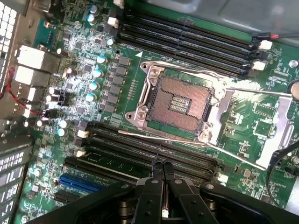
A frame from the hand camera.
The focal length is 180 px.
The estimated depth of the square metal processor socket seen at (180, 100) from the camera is 19.4 centimeters.
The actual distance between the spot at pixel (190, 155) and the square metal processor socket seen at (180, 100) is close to 5.9 centimeters.
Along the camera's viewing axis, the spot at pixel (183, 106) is 19.4 centimeters out.
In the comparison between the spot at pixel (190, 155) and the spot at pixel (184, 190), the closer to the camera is the spot at pixel (184, 190).
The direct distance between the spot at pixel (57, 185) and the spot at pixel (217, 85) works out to 20.9 centimeters.
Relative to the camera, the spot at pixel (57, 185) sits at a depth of 20.8 centimeters.
